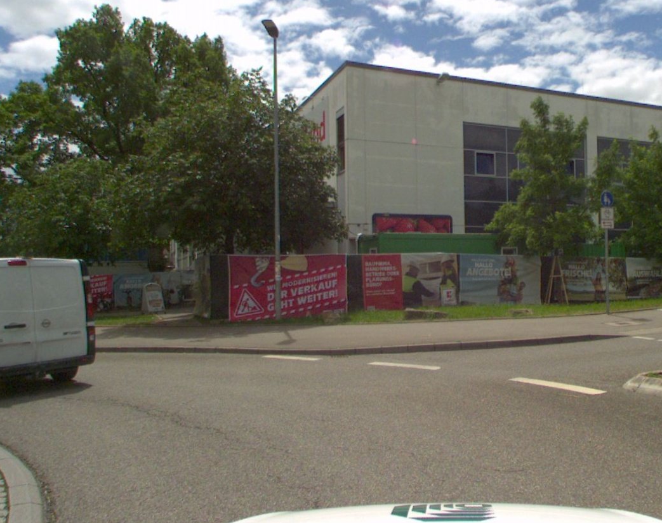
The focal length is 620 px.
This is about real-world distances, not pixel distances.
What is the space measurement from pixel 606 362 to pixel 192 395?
609cm

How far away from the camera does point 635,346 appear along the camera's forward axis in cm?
1029

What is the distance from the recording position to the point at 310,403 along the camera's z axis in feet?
24.9

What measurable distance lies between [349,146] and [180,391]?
18786mm

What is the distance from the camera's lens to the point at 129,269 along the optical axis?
143ft

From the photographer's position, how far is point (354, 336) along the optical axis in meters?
13.7

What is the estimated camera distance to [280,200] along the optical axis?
18154mm

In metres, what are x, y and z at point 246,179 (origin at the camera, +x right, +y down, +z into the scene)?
(-2.39, -2.42, 19.30)

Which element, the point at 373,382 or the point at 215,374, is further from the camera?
the point at 215,374

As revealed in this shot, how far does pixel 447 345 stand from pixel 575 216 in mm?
11800

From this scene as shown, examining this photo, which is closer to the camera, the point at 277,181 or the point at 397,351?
the point at 397,351

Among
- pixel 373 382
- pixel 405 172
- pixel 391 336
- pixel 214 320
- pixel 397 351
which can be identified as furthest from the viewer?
pixel 405 172

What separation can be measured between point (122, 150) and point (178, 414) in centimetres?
3239

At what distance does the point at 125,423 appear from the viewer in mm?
7202

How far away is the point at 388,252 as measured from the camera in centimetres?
2147

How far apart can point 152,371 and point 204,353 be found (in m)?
2.08

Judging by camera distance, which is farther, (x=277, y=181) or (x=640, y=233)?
(x=640, y=233)

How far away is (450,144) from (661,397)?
885 inches

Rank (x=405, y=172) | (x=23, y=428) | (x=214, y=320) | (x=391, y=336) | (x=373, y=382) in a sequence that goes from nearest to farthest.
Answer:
(x=23, y=428), (x=373, y=382), (x=391, y=336), (x=214, y=320), (x=405, y=172)

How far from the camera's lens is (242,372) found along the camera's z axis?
10331 mm

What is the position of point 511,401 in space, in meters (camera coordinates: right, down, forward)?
(2.07, 1.58, 6.74)

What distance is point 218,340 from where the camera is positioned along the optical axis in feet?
47.0

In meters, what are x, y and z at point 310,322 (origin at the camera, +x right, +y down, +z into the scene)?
(-0.45, 1.66, 17.08)
